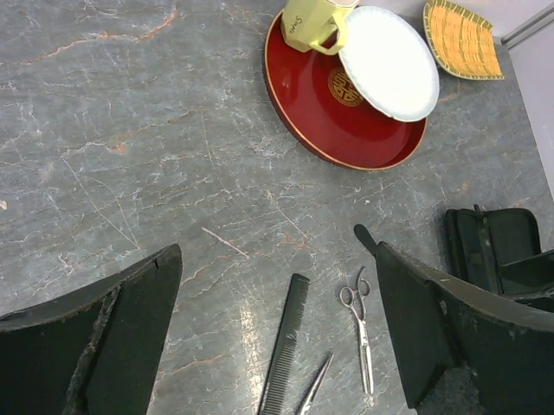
Hey, is the comb located at (291,320) within 46 cm of your fingertips right now? Reply YES or NO. YES
